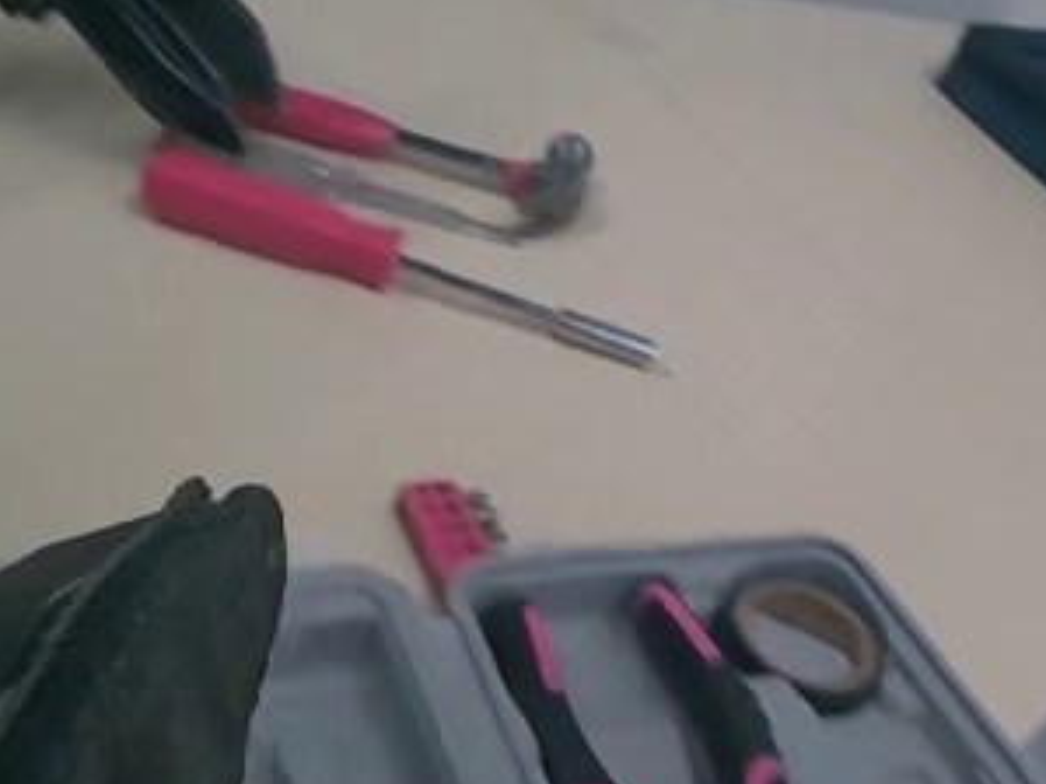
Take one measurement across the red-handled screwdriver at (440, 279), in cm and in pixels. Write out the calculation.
True size ≈ 17.7 cm
Endpoints: (144, 173), (658, 357)
Size in the image = √((658 - 144)² + (357 - 173)²) = 546 px
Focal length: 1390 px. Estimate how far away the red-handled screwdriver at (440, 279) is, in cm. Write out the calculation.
Depth = focal length · true size / size in the image = 1390 · 17.7 / 546 = 45.1 cm
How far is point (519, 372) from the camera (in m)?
0.451
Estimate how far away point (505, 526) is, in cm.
38.2
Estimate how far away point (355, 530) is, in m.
0.361
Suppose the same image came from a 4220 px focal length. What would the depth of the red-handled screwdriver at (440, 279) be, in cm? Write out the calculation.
Depth = focal length · true size / size in the image = 4220 · 17.7 / 546 = 136.8 cm
